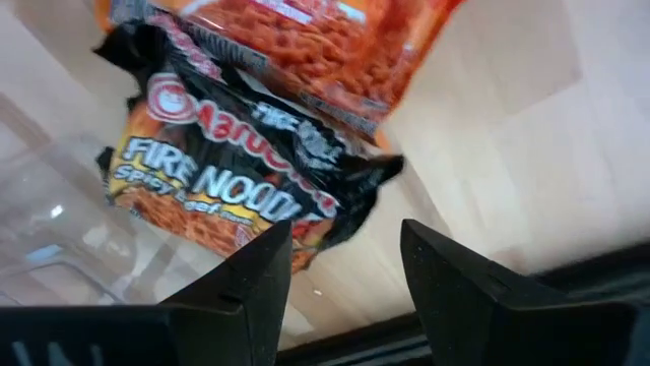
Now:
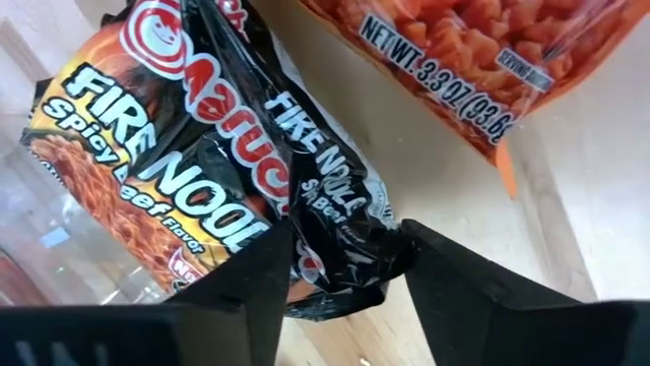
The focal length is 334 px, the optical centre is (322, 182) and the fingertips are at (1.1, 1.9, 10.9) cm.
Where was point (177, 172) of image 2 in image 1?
[214, 179]
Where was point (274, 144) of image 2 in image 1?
[267, 138]
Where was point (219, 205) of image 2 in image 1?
[251, 189]
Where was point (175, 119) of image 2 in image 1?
[200, 146]
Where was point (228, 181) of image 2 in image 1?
[250, 171]
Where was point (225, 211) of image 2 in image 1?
[257, 191]
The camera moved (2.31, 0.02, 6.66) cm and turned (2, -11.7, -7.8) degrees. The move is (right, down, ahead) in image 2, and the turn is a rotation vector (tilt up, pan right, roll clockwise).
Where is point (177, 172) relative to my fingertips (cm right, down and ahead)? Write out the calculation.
Same point in image 1: (214, 179)
Lens distortion: small
Without the rotation = (214, 179) rotated by (-2, 11.7, 7.8) degrees = (286, 181)
Parallax in x = 286 - 177 = 109 px
Pixels from centre = 286 - 322 = -36 px
Depth = (focal length × move right - pixels from centre × move ahead) / parallax = (334 × 2.31 - (-36) × 6.66) / 109 = (771.54 - (-239.76)) / 109 = 1011.3 / 109 = 9.3 cm
Right of the camera = (x - centre x) × depth / focal length = (177 - 322) × 9.3 / 334 = -4.0 cm
Down from the camera = (y - centre y) × depth / focal length = (172 - 182) × 9.3 / 334 = -0.3 cm
From the fingertips = (right, down, depth) - fingertips = (-4.0, -0.3, 9.3) - (1.1, 1.9, 10.9) = (-5.1, -2.2, -1.6) cm
Between the fingers? no
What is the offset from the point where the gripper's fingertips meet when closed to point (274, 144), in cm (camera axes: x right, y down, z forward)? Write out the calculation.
Same point in image 1: (267, 138)
Lens distortion: small
Without the rotation = (267, 138) rotated by (-2, 11.7, 7.8) degrees = (341, 148)
Parallax in x = 341 - 274 = 67 px
Pixels from centre = 341 - 322 = 19 px
Depth = (focal length × move right - pixels from centre × move ahead) / parallax = (334 × 2.31 - 19 × 6.66) / 67 = (771.54 - 126.54) / 67 = 645 / 67 = 9.6 cm
Right of the camera = (x - centre x) × depth / focal length = (274 - 322) × 9.6 / 334 = -1.4 cm
Down from the camera = (y - centre y) × depth / focal length = (144 - 182) × 9.6 / 334 = -1.1 cm
From the fingertips = (right, down, depth) - fingertips = (-1.4, -1.1, 9.6) - (1.1, 1.9, 10.9) = (-2.5, -3.0, -1.3) cm
Between the fingers? no
